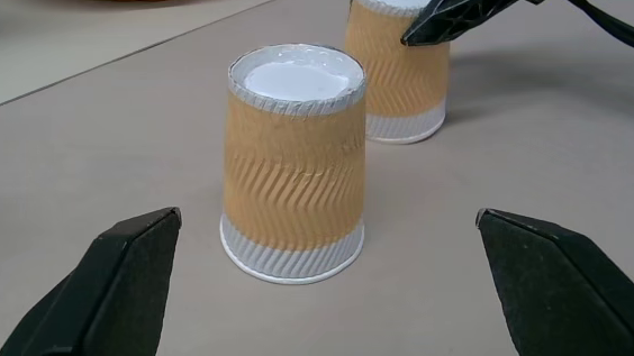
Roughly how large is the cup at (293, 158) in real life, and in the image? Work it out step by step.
True size ≈ 10.4 cm
Edges: (291, 283), (295, 44)
Size in pixels = sqrt((295 - 291)^2 + (283 - 44)^2) = 239 px
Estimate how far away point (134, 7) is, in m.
0.450
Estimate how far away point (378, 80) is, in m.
0.269
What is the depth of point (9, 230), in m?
0.213
